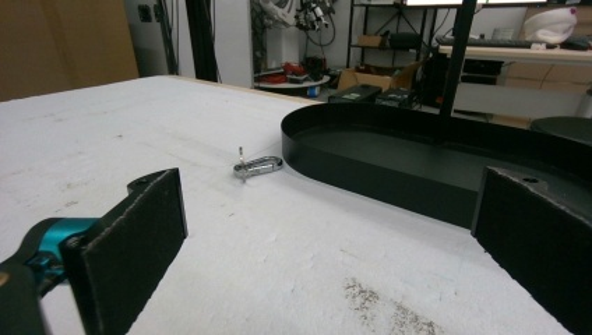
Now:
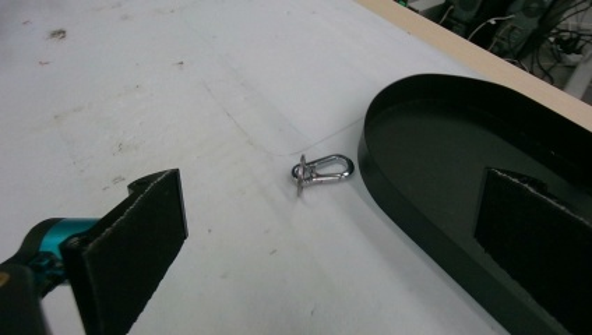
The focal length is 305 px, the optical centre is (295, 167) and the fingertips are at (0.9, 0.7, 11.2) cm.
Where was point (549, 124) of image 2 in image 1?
[405, 117]
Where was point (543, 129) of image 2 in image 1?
[404, 121]
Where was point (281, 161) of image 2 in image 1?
[223, 169]
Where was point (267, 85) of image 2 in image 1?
[200, 136]
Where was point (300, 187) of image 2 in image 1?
[243, 179]
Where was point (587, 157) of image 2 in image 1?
[433, 128]
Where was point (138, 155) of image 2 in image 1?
[89, 187]
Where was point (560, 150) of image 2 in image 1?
[418, 131]
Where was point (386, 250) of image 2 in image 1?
[321, 196]
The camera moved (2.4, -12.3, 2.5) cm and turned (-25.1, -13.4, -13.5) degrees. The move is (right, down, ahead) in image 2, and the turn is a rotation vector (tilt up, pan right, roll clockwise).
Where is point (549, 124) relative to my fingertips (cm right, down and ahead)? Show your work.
In image 1: (405, 117)
Lens distortion: small
Without the rotation = (405, 117) rotated by (25.1, 13.4, 13.5) degrees = (558, -11)
Parallax in y = -11 - 124 = -135 px
Pixels from centre = -11 - 167 = -178 px
Depth = (focal length * move down - pixels from centre * move ahead) / parallax = (305 * (-12.3) - (-178) * 2.5) / (-135) = (-3751.5 - (-445)) / (-135) = -3306.5 / (-135) = 24.5 cm
Right of the camera ~ 20.7 cm
Down from the camera ~ -3.4 cm
Offset = (right, down, depth) - fingertips = (20.7, -3.4, 24.5) - (0.9, 0.7, 11.2) = (19.8, -4.1, 13.3) cm
If I closed now, would that point be between the fingertips? no
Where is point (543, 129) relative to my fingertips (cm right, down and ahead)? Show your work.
In image 1: (404, 121)
Lens distortion: small
Without the rotation = (404, 121) rotated by (25.1, 13.4, 13.5) degrees = (554, -5)
Parallax in y = -5 - 129 = -134 px
Pixels from centre = -5 - 167 = -172 px
Depth = (focal length * move down - pixels from centre * move ahead) / parallax = (305 * (-12.3) - (-172) * 2.5) / (-134) = (-3751.5 - (-430)) / (-134) = -3321.5 / (-134) = 24.8 cm
Right of the camera ~ 20.5 cm
Down from the camera ~ -3.1 cm
Offset = (right, down, depth) - fingertips = (20.5, -3.1, 24.8) - (0.9, 0.7, 11.2) = (19.6, -3.8, 13.6) cm
If I closed now, would that point be between the fingertips? no
